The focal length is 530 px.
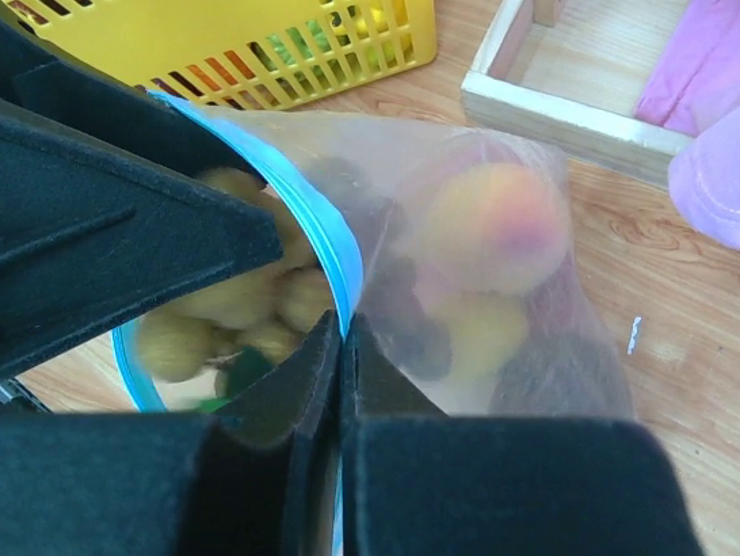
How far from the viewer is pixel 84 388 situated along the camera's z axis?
0.46 meters

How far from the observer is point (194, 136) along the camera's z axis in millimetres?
163

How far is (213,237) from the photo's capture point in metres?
0.12

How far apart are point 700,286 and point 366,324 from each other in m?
0.31

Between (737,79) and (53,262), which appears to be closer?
(53,262)

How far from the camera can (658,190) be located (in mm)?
365

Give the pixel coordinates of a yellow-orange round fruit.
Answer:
(502,227)

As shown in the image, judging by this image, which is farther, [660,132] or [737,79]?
[737,79]

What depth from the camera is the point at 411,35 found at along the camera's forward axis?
38.1 centimetres

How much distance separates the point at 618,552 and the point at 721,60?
0.44 m

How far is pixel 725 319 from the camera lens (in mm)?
339

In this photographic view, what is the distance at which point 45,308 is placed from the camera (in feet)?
0.39

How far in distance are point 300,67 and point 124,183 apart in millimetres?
312

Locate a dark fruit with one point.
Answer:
(400,322)

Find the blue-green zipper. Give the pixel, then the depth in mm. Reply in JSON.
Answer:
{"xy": [312, 227], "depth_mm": 129}

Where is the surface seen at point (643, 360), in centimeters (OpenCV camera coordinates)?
(18.0, 5.4, 34.8)

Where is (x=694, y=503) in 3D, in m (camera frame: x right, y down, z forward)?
(0.198, 0.137, 0.324)

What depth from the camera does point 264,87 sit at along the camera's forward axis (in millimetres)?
417

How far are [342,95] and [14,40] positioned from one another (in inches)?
13.09

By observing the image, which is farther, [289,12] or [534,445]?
[289,12]
